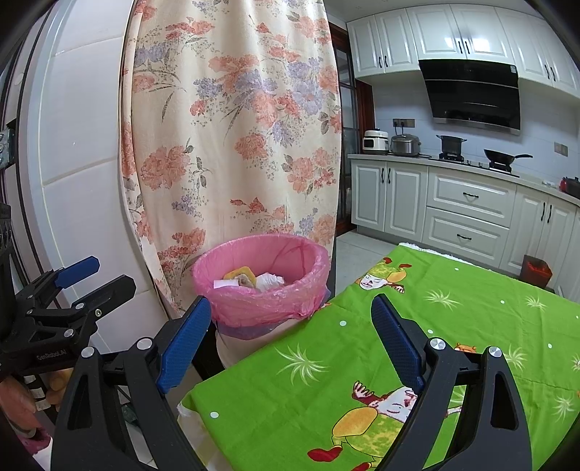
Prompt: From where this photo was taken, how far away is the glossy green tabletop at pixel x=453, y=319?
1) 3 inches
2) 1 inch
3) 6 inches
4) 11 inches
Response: 4) 11 inches

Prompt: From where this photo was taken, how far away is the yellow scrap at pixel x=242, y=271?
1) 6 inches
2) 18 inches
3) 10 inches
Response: 2) 18 inches

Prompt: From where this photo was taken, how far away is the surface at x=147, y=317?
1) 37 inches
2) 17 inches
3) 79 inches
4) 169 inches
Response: 2) 17 inches

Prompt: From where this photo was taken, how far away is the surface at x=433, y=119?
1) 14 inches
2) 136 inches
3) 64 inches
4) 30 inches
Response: 3) 64 inches

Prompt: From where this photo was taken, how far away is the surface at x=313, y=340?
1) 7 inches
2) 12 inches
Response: 2) 12 inches

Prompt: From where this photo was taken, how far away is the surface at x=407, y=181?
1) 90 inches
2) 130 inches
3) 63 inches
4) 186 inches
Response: 3) 63 inches

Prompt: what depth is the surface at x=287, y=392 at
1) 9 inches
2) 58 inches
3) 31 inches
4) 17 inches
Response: 1) 9 inches

